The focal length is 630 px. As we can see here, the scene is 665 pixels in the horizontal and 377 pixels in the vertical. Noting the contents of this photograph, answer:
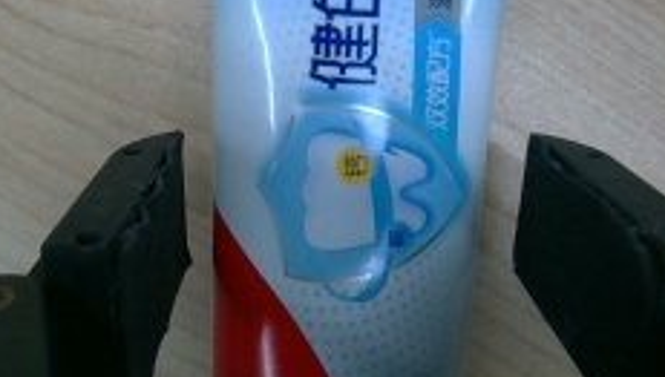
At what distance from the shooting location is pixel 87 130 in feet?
0.38

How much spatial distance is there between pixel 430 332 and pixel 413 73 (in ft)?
0.13

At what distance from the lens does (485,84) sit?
9.9 centimetres

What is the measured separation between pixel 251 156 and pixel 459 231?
0.108 ft

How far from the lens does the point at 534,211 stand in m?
0.09

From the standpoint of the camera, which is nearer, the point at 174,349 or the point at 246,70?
the point at 246,70

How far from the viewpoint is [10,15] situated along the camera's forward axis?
0.11m

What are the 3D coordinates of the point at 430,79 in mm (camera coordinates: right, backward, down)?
(15, -95, -17)

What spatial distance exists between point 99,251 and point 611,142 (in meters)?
0.10

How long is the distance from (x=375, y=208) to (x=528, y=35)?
4.9cm

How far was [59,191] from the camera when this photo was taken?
0.380ft

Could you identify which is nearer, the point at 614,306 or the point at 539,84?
the point at 614,306

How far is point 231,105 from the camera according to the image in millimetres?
93

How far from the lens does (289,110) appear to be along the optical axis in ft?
0.30

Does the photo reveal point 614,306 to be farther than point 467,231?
No

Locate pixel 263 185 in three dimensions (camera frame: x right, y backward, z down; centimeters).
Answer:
(-1.0, -9.2, -0.1)

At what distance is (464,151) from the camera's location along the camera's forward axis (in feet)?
0.31

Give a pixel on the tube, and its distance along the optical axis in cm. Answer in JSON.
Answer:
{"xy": [352, 53], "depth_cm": 9.3}
